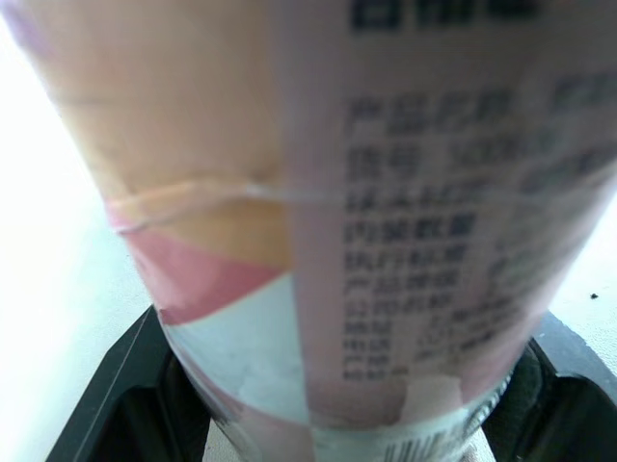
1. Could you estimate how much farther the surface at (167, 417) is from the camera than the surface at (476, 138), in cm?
2.2 cm
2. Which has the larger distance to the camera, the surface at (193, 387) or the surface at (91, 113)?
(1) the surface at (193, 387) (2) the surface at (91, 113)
(1) the surface at (193, 387)
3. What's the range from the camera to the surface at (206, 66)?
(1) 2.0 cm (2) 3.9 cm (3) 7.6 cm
(2) 3.9 cm
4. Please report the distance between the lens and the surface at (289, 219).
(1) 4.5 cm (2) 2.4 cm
(1) 4.5 cm
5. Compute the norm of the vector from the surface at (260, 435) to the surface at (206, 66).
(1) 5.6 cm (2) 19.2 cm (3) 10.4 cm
(1) 5.6 cm
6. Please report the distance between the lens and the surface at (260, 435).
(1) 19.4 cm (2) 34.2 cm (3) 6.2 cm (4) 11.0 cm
(3) 6.2 cm
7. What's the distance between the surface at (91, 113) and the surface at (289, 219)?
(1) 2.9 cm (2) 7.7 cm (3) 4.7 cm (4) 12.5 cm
(1) 2.9 cm
